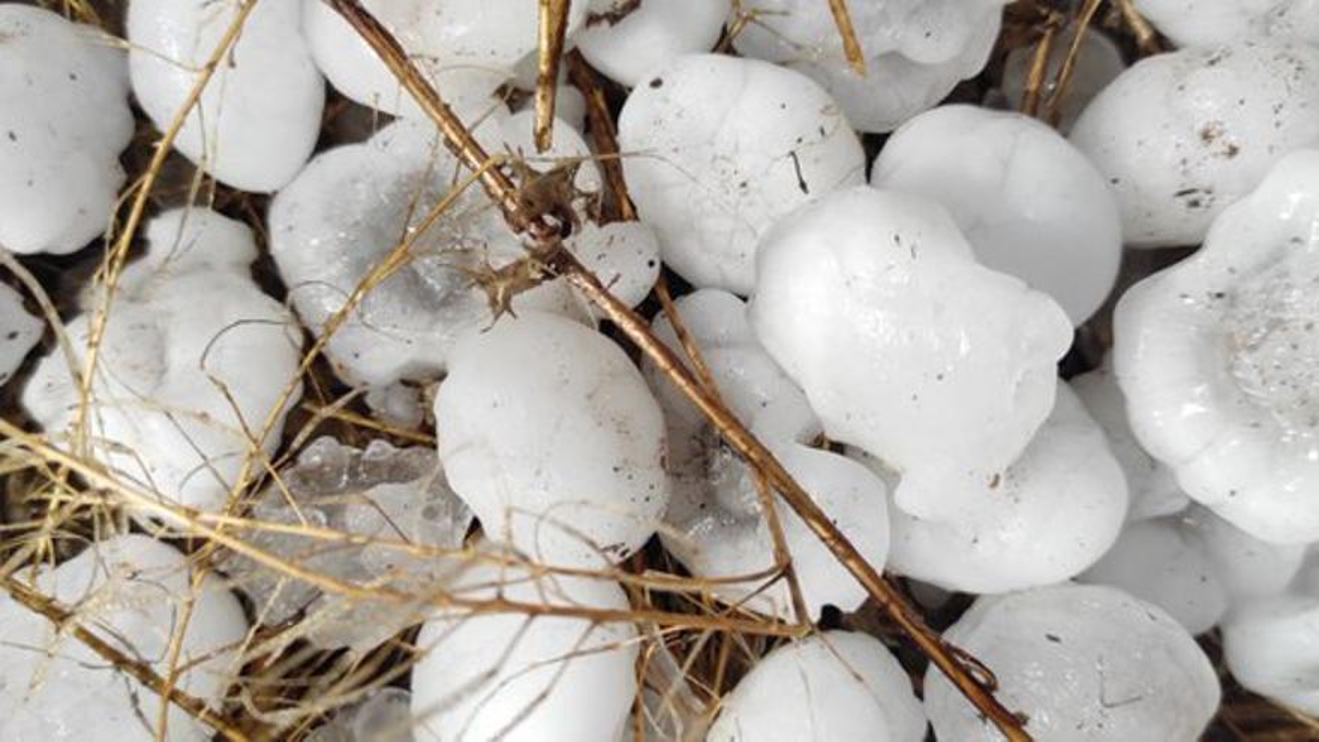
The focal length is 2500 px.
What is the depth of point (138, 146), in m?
0.430
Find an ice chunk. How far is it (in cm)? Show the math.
Position in the image: (730, 159)
Opposite edges: (643, 219), (823, 90)
Apparent size = √((823 − 643)² + (219 − 90)²) = 221 px
Real size ≈ 3.5 cm
Distance = focal length × real size ÷ apparent size = 2500 × 3.5 ÷ 221 = 39.6 cm
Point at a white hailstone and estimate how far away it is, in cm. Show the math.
Position in the image: (907, 342)
Opposite edges: (787, 216), (1015, 459)
Apparent size = √((1015 − 787)² + (459 − 216)²) = 333 px
Real size ≈ 5.1 cm
Distance = focal length × real size ÷ apparent size = 2500 × 5.1 ÷ 333 = 38.3 cm
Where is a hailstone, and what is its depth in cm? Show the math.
Position in the image: (179, 365)
Opposite edges: (137, 484), (230, 221)
Apparent size = √((230 − 137)² + (484 − 221)²) = 279 px
Real size ≈ 4.5 cm
Distance = focal length × real size ÷ apparent size = 2500 × 4.5 ÷ 279 = 40.3 cm
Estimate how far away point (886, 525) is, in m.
0.395
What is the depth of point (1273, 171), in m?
0.396
